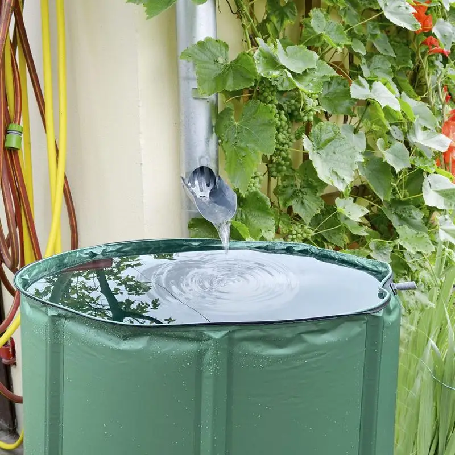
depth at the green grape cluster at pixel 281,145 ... 1650 mm
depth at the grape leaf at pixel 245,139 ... 1511 mm
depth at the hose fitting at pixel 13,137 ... 1556 mm
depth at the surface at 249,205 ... 1604 mm
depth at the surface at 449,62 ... 2177 mm
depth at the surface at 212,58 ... 1449 mm
